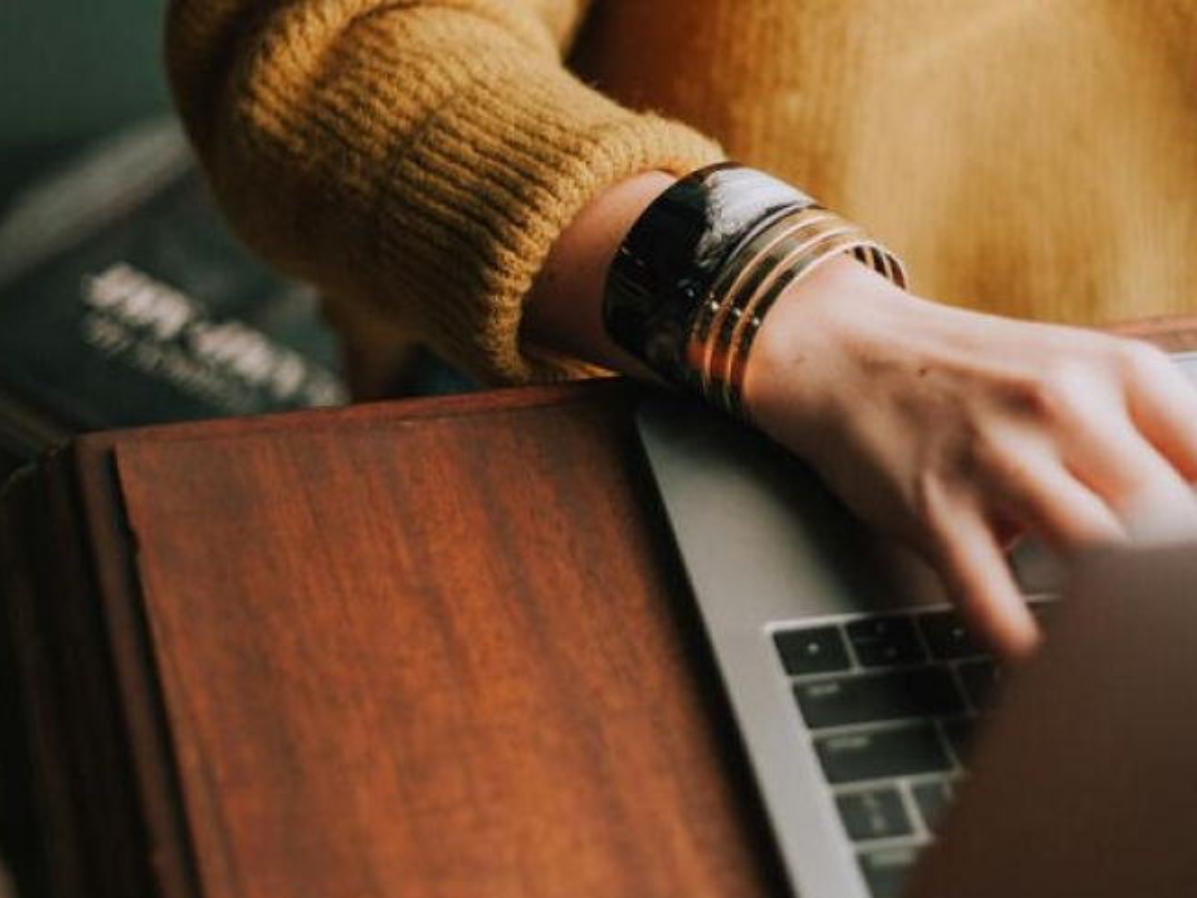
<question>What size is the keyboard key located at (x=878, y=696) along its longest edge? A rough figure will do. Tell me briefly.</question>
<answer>Around 0.04 metres, longest side.</answer>
